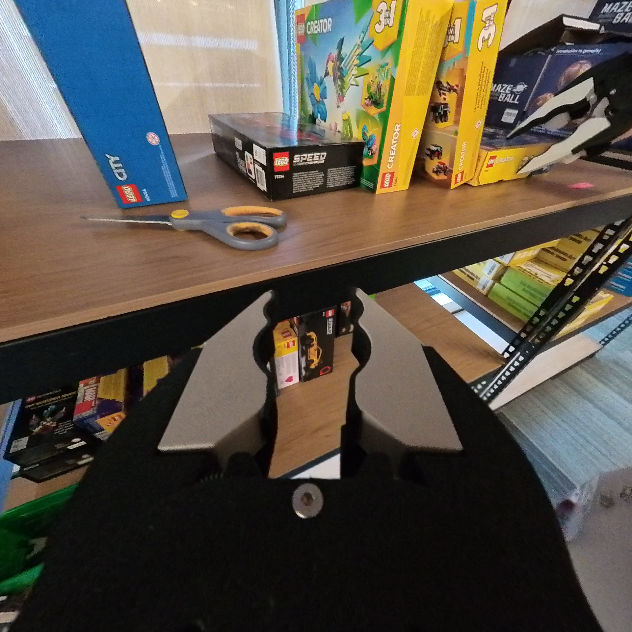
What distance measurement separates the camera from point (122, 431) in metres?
0.067

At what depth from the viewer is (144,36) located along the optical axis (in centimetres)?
50.1

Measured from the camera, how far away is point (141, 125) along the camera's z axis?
0.269 meters

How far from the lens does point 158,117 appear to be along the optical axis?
27.0 cm

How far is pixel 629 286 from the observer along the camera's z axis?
1064mm

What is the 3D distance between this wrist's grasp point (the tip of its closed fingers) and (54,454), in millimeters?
693

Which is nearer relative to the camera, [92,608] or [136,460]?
[92,608]

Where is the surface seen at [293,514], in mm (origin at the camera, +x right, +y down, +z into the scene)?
(-4, 37, 49)

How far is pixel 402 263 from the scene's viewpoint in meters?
0.294

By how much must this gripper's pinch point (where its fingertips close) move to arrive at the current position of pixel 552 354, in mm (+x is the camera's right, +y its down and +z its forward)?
(1424, 245, 1440)

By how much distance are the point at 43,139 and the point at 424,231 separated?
0.740 meters

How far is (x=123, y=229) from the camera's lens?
0.891ft

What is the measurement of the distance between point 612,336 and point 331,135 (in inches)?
86.39

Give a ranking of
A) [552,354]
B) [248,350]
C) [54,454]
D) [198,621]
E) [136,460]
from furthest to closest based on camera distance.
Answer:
[552,354] > [54,454] > [248,350] > [136,460] > [198,621]

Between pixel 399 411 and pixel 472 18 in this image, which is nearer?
pixel 399 411

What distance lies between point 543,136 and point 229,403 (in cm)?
66.4

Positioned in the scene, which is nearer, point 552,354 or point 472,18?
point 472,18

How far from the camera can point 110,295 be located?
196 millimetres

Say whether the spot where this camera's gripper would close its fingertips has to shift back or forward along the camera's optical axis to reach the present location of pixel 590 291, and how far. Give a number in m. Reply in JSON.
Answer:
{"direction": "forward", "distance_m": 0.554}

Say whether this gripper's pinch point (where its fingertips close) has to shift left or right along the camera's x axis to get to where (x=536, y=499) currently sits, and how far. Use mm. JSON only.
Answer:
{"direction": "right", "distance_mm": 45}

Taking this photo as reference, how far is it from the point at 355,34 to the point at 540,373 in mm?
1813

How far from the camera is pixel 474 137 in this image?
0.354 meters

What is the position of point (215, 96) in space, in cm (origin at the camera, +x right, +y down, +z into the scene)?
(-22.7, -49.5, 59.8)

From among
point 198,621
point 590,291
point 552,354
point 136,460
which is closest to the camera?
point 198,621

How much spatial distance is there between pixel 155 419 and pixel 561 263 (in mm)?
1306

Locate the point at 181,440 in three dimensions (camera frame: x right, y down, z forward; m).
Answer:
(-0.033, 0.030, 0.065)

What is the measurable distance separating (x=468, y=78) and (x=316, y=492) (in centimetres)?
42.6
